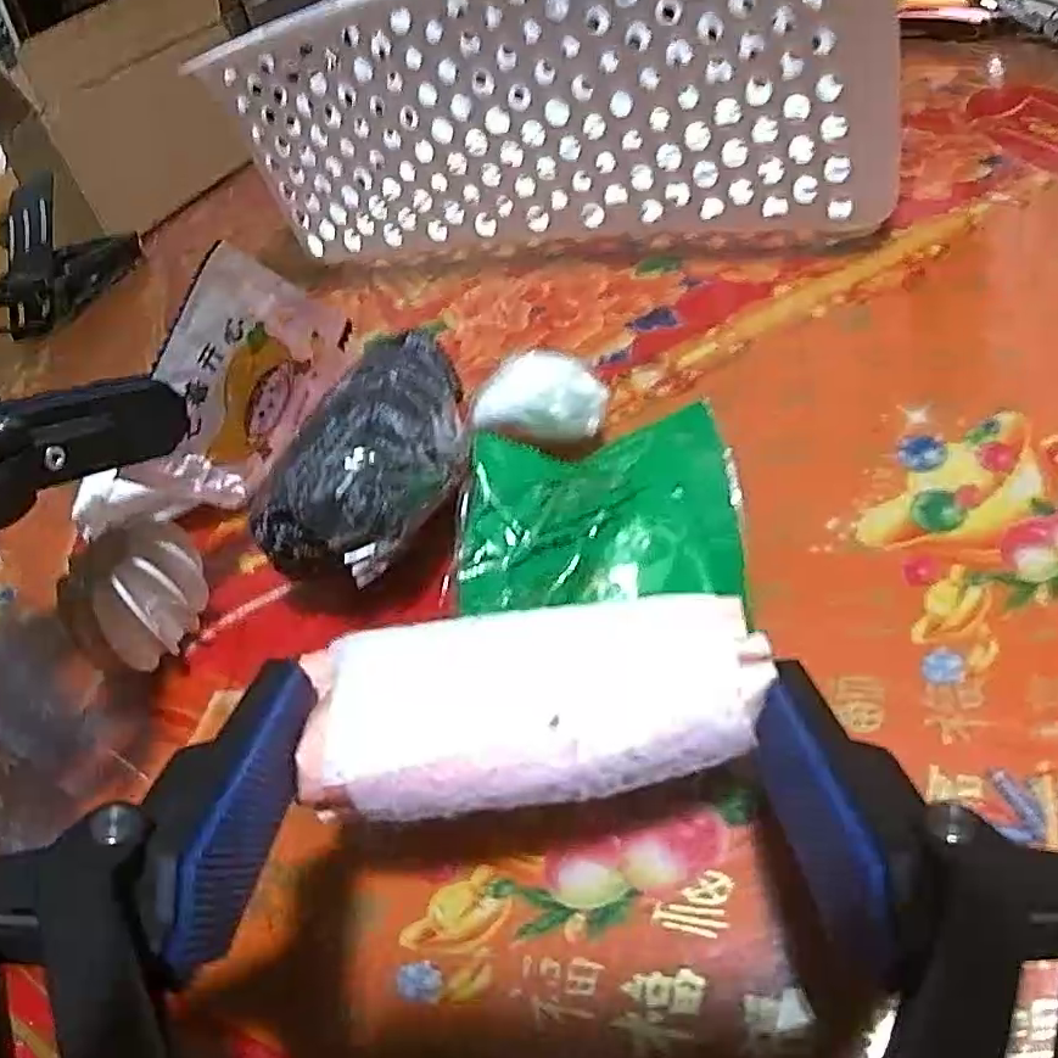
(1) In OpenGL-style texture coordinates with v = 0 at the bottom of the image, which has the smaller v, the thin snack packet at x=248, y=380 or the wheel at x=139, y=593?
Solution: the wheel
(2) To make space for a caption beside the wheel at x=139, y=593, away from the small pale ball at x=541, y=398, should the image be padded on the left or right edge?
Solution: left
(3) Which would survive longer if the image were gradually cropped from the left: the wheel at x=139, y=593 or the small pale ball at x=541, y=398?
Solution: the small pale ball
